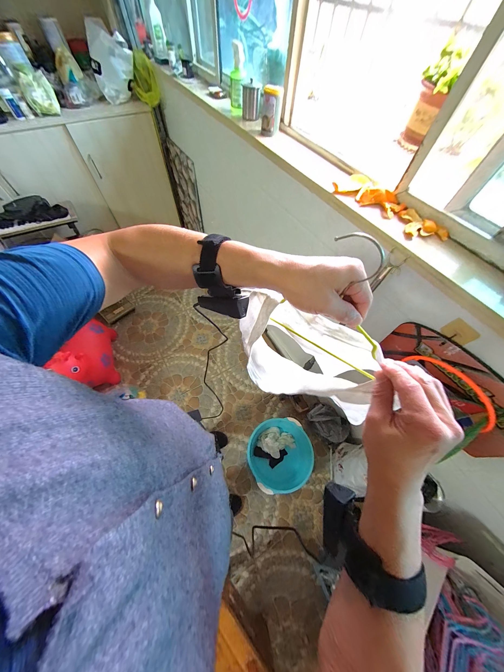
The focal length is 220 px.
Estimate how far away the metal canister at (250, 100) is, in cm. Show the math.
Edge pixels: (251, 83), (251, 121)
Physical size ~ 15.2 cm
Apparent size = 121 - 83 = 38 px
Distance from the camera = focal length * physical size / apparent size = 220 * 15.2 / 38 = 88.0 cm
